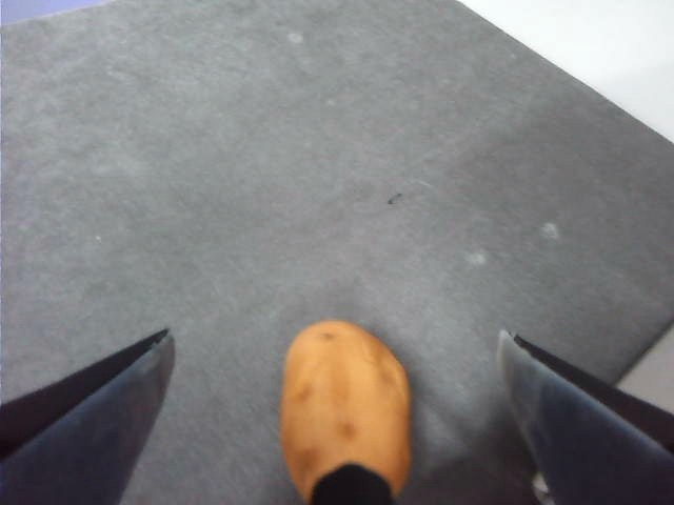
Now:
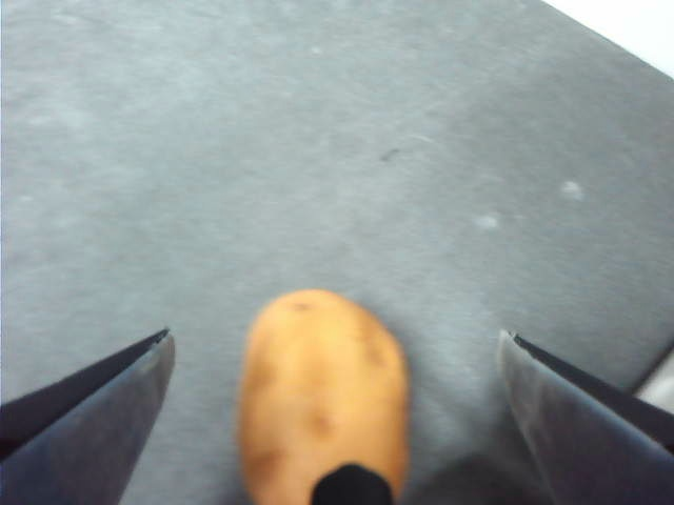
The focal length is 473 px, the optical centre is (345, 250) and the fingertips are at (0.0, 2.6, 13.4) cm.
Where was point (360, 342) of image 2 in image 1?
[374, 364]
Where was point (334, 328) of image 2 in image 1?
[353, 353]
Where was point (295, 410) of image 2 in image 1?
[326, 417]
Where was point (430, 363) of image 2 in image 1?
[428, 380]
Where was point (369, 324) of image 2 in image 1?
[379, 349]
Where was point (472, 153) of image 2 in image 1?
[465, 196]
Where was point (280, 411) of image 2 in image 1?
[315, 418]
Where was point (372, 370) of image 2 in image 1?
[383, 386]
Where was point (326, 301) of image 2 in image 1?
[346, 331]
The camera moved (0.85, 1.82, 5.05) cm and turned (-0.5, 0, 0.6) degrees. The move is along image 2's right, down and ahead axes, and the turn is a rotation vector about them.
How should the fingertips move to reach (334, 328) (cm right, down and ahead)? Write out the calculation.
Match in image 1: (353, 353)
Lens distortion: small
Without the rotation = (353, 353) rotated by (0.5, 0, -0.6) degrees = (354, 349)
Disparity in y = 349 - 328 = 21 px
Pixels from centre = 349 - 250 = 99 px
Depth = (focal length × move down - pixels from centre × move ahead) / disparity = (473 × 1.82 - 99 × 5.05) / 21 = (860.86 - 499.95) / 21 = 360.91 / 21 = 17.2 cm
Right of the camera = (x - centre x) × depth / focal length = (334 - 345) × 17.2 / 473 = -0.4 cm
Down from the camera = (y - centre y) × depth / focal length = (328 - 250) × 17.2 / 473 = 2.8 cm
From the fingertips = (right, down, depth) - fingertips = (-0.4, 2.8, 17.2) - (0.0, 2.6, 13.4) = (-0.4, 0.2, 3.8) cm
Between the fingers? no
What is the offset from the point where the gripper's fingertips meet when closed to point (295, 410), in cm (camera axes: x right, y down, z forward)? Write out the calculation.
Match in image 1: (326, 417)
Lens distortion: small
Without the rotation = (326, 417) rotated by (0.5, 0, -0.6) degrees = (328, 413)
Disparity in x = 328 - 295 = 33 px
Pixels from centre = 328 - 345 = -17 px
Depth = (focal length × move right - pixels from centre × move ahead) / disparity = (473 × 0.85 - (-17) × 5.05) / 33 = (402.05 - (-85.85)) / 33 = 487.9 / 33 = 14.8 cm
Right of the camera = (x - centre x) × depth / focal length = (295 - 345) × 14.8 / 473 = -1.6 cm
Down from the camera = (y - centre y) × depth / focal length = (410 - 250) × 14.8 / 473 = 5.0 cm
From the fingertips = (right, down, depth) - fingertips = (-1.6, 5.0, 14.8) - (0.0, 2.6, 13.4) = (-1.6, 2.4, 1.4) cm
Between the fingers? no
